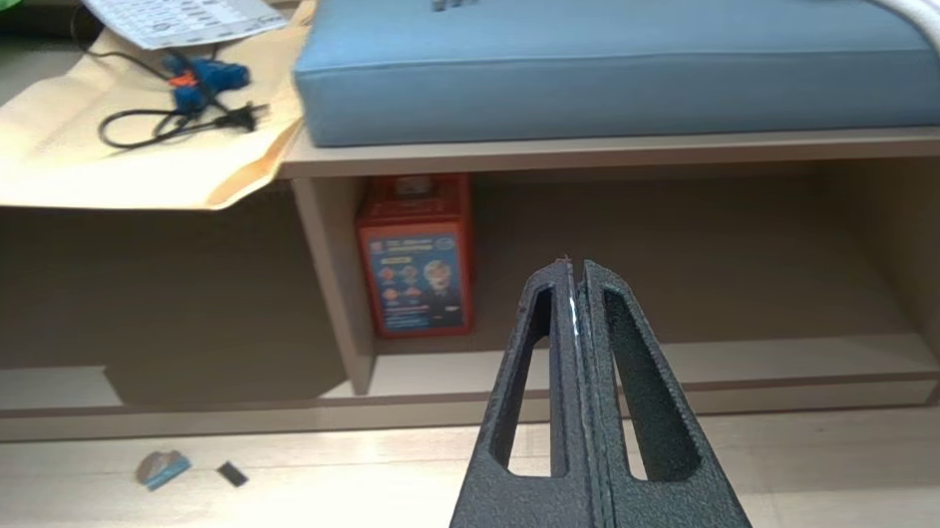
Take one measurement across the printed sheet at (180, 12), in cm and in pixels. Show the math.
True size ≈ 21.5 cm
Opposite edges: (97, 19), (269, 5)
Apparent size = sqrt((269 - 97)^2 + (19 - 5)^2) = 173 px
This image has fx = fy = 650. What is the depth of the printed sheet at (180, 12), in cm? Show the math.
Depth = focal length * true size / apparent size = 650 * 21.5 / 173 = 80.8 cm
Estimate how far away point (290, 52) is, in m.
0.793
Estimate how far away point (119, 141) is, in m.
0.631
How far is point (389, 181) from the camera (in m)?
0.868
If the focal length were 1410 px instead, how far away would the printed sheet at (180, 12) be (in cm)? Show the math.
Depth = focal length * true size / apparent size = 1410 * 21.5 / 173 = 175.2 cm
